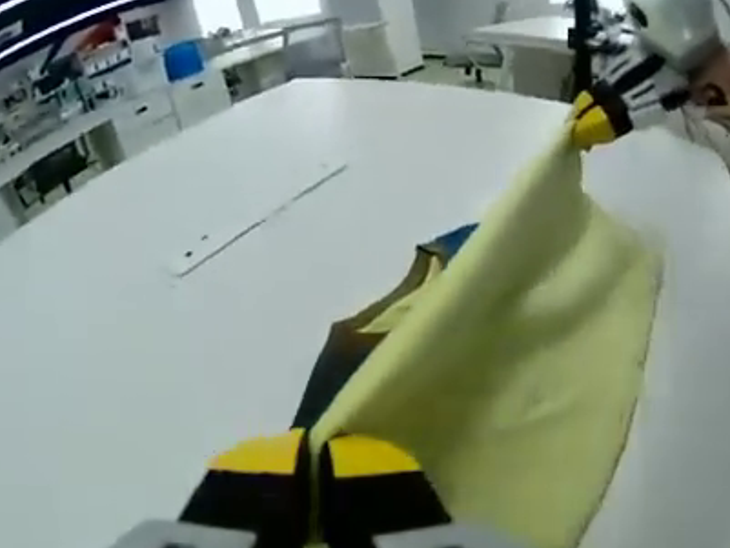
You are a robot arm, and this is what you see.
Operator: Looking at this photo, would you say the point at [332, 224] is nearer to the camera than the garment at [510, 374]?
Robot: No.
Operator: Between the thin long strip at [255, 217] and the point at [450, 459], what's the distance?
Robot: 0.364 meters.
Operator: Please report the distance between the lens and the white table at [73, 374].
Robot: 0.287 meters.
